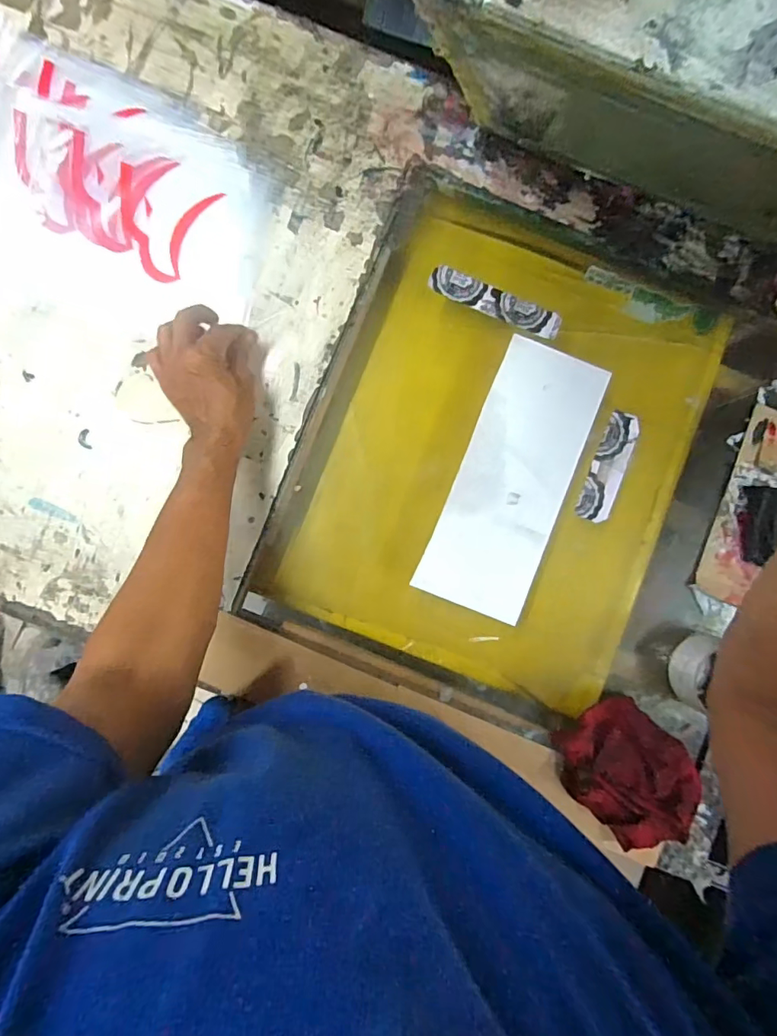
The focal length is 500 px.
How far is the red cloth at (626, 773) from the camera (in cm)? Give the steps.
Opposite edges: (566, 720), (685, 843)
Actual size: about 17.9 cm
Apparent size = sqrt((685 - 566)^2 + (843 - 720)^2) = 171 px
Depth = focal length * actual size / apparent size = 500 * 17.9 / 171 = 52.3 cm
